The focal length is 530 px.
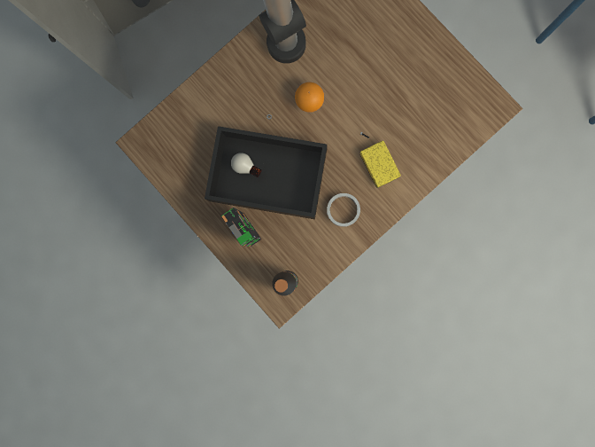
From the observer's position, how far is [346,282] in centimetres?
207.0

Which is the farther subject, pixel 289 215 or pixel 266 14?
pixel 289 215

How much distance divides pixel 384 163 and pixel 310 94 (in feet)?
0.906

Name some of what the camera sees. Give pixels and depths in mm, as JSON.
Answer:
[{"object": "bottle", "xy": [285, 283], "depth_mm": 1252}, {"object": "box", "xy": [241, 227], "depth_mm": 1316}, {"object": "bulb", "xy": [244, 165], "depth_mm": 1454}]

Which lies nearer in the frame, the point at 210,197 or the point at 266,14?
the point at 266,14

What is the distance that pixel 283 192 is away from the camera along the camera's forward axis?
1.495 m

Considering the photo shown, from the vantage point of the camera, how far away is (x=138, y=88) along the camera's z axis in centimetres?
215.9

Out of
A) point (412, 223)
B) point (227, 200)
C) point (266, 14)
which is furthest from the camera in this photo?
point (412, 223)

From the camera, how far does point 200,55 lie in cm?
215.5

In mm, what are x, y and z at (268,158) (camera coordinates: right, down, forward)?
(-81, -184, 1504)

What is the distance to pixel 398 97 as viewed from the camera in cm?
149.9

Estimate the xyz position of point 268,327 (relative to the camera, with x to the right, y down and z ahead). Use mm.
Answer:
(-112, 405, 2074)

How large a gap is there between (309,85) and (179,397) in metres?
1.319

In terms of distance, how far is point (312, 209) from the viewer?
1.416 meters

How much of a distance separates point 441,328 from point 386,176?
851mm

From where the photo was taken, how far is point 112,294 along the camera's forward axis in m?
2.112

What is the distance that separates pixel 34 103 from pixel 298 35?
1.270 metres

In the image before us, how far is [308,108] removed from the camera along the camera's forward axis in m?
1.454
